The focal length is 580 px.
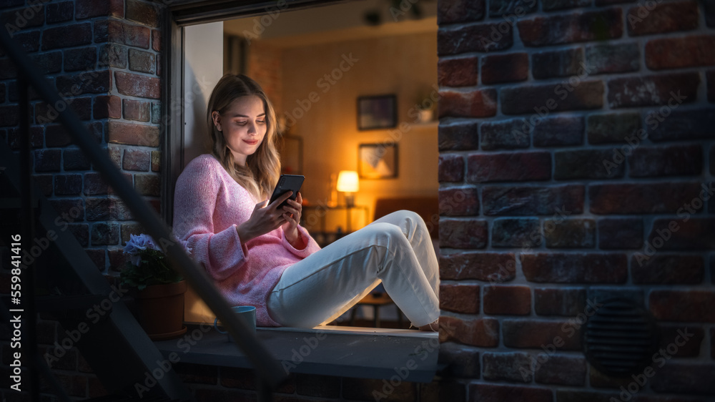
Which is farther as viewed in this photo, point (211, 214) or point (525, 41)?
point (211, 214)

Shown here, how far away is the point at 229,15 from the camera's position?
2045 millimetres

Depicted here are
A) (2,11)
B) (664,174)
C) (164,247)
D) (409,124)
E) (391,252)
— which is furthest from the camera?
(409,124)

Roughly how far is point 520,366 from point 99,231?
4.70ft

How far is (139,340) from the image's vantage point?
70.0 inches

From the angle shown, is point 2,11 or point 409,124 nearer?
point 2,11

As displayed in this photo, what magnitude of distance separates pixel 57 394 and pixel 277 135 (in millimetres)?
1549

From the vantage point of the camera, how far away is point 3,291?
2.12 metres

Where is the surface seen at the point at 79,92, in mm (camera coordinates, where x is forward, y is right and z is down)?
(2000, -965, -375)

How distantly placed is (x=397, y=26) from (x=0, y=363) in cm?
561

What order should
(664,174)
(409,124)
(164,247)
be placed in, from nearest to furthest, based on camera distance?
(164,247), (664,174), (409,124)

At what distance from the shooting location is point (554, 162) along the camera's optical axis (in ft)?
4.54

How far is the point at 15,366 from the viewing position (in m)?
2.09

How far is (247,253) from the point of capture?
6.64ft

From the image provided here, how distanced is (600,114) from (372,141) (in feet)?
19.2

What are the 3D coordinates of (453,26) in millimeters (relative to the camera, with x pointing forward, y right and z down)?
(1475, 246, -446)

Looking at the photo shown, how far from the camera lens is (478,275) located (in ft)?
4.75

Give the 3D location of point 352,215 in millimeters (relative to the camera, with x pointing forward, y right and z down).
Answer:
(7133, -57, 181)

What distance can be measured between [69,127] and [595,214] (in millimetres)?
1187

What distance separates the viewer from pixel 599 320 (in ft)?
4.39

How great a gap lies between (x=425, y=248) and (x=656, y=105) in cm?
100

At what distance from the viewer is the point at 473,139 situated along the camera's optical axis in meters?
1.45

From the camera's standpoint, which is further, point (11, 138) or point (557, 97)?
point (11, 138)
